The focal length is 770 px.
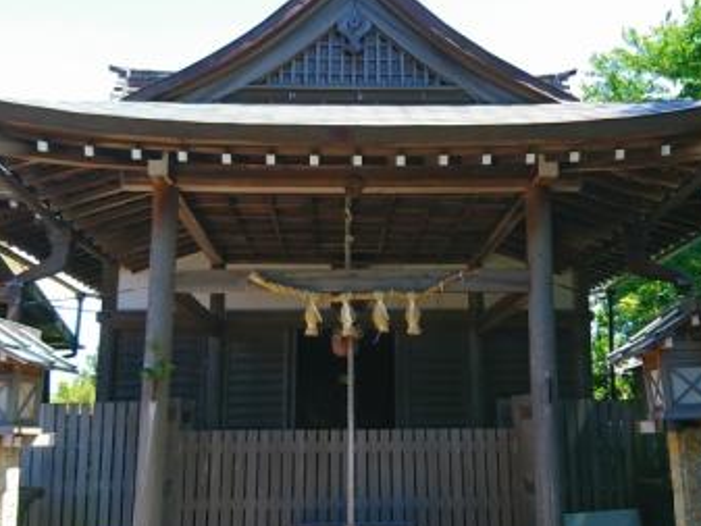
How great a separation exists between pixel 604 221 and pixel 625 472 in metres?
2.66

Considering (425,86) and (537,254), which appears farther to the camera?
(425,86)

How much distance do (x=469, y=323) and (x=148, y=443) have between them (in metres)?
5.27

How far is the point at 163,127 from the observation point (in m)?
5.91

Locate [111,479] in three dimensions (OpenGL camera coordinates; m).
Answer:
(-2.31, -2.09, -7.43)

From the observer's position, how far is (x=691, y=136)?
621 cm

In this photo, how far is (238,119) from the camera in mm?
6188

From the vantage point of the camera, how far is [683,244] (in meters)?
9.40

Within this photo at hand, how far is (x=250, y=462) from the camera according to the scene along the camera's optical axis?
7.04 metres

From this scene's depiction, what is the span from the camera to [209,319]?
9.40 metres

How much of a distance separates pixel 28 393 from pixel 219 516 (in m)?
2.77

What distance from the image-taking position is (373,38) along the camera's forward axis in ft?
31.1

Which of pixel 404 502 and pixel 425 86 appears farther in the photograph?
pixel 425 86

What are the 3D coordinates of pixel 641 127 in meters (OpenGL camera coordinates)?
(2.25, 1.04, -6.00)

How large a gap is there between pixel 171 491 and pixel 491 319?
14.4 ft

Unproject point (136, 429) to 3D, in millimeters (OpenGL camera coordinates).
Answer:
(-2088, -1625, -7513)

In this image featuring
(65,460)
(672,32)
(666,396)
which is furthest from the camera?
(672,32)

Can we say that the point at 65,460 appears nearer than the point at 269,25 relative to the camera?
Yes

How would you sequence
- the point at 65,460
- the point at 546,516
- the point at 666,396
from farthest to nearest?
the point at 65,460 → the point at 546,516 → the point at 666,396

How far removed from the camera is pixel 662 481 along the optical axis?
22.7ft

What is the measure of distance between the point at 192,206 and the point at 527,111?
3.40 metres

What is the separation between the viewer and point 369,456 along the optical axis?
709cm

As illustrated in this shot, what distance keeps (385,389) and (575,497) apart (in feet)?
12.4
